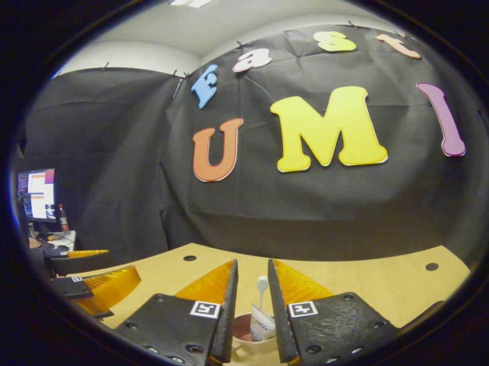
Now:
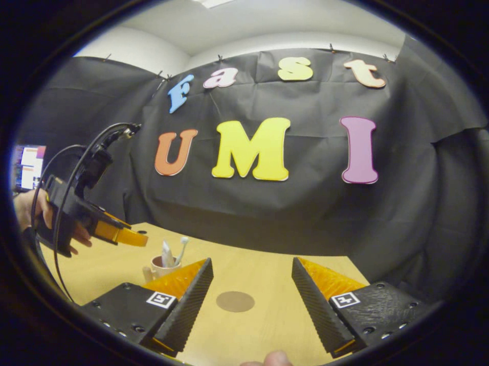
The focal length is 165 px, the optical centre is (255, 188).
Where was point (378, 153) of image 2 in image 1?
[456, 120]
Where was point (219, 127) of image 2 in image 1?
[273, 108]
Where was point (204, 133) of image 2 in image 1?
[252, 120]
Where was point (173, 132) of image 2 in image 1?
[209, 128]
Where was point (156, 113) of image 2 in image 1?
[183, 112]
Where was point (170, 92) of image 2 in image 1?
[193, 87]
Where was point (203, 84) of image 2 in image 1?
[233, 69]
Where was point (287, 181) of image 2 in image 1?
[387, 163]
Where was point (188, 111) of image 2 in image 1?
[223, 100]
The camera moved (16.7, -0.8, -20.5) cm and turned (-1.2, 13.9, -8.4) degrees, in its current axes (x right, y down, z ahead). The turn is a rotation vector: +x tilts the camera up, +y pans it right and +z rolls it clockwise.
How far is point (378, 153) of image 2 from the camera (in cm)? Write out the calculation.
Same point in image 1: (456, 120)
Lens distortion: too large to triangulate
Depth ≈ 49.0 cm
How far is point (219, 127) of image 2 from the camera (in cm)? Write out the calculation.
Same point in image 1: (273, 108)
Lens distortion: too large to triangulate
Depth ≈ 76.4 cm
